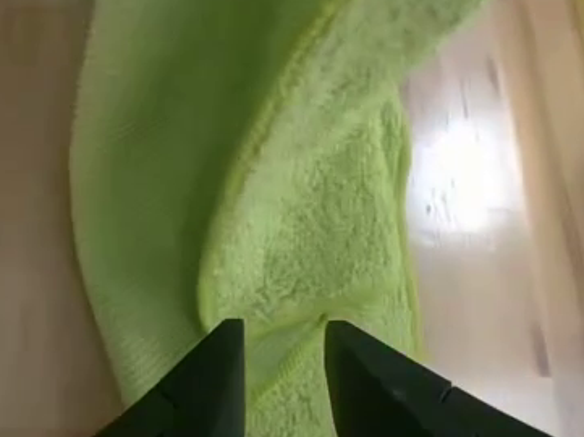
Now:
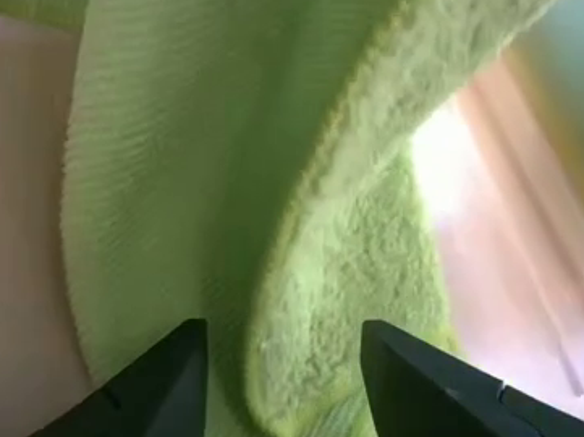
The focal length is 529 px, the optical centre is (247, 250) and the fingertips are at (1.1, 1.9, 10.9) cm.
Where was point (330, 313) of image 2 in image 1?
[284, 254]
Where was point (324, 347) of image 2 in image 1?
[275, 281]
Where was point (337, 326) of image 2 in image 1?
[289, 265]
